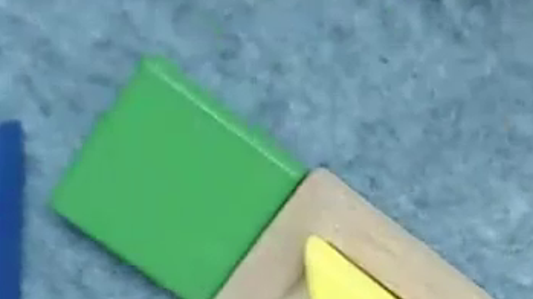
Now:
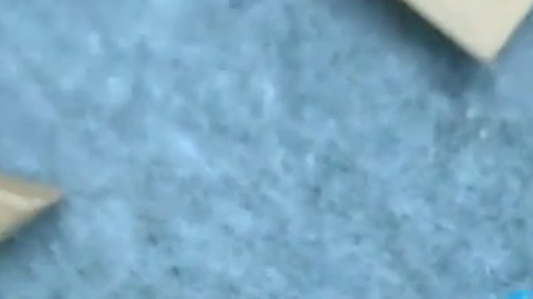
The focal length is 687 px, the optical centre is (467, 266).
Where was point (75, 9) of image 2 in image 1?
out of view
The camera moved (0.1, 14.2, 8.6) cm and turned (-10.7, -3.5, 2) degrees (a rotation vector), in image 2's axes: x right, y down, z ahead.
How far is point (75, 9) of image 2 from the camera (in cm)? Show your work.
In image 1: out of view, so can't triangulate
Depth: about 11.2 cm
